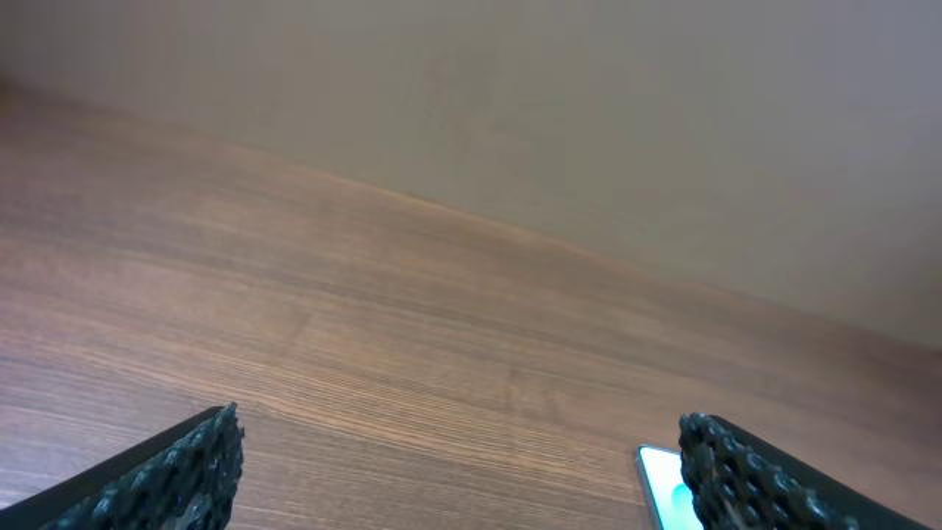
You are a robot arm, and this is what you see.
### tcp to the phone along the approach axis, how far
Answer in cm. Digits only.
17.4

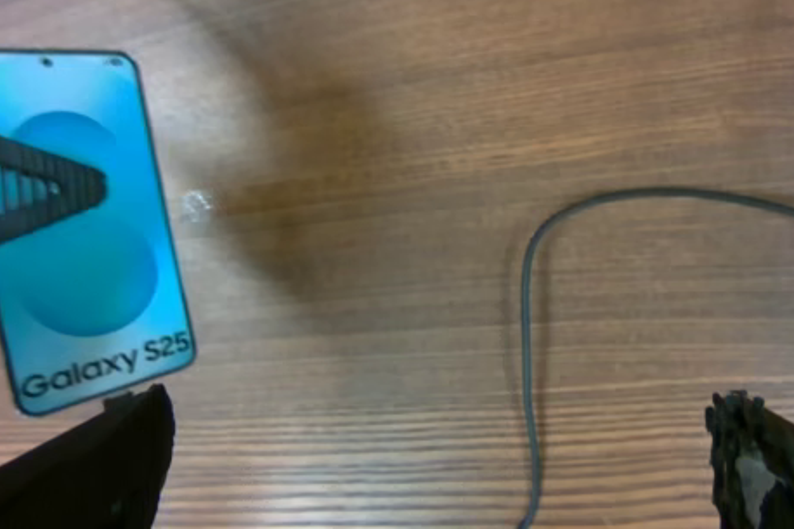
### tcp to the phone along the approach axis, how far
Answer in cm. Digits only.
12.4

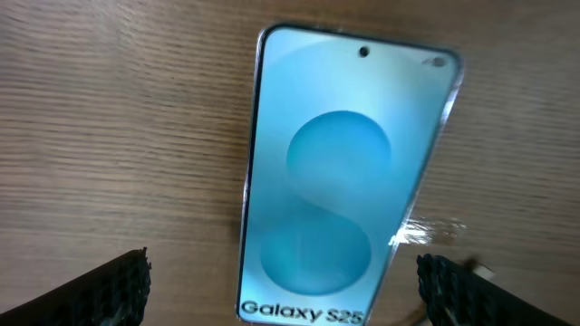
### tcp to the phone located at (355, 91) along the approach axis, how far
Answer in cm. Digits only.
3.5

